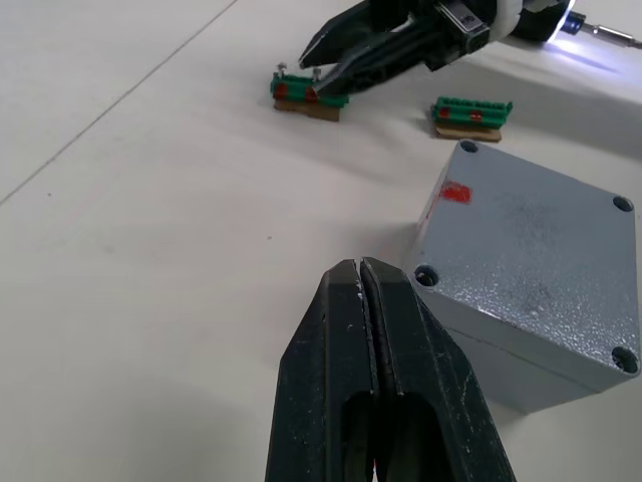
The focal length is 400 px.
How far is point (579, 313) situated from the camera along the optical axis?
10.7 cm

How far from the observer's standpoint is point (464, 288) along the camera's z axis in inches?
4.19

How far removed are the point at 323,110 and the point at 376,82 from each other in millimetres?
35

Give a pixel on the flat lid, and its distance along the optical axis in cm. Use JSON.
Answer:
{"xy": [541, 241], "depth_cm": 12.3}

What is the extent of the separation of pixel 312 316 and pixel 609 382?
8.7 cm

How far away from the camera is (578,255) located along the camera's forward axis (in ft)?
0.394

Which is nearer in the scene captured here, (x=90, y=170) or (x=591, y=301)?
(x=591, y=301)

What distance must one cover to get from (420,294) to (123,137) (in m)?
0.175

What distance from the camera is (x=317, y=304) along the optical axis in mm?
75

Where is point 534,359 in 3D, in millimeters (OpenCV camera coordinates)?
(61, 35, 111)

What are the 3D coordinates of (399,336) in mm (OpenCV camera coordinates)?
(13, 16, 64)

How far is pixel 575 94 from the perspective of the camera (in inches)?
10.50

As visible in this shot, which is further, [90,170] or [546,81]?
[546,81]

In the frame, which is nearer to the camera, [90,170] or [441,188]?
[441,188]

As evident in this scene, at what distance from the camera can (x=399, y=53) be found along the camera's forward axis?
18.4cm

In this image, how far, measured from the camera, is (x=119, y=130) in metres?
0.204

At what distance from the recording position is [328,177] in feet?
0.644
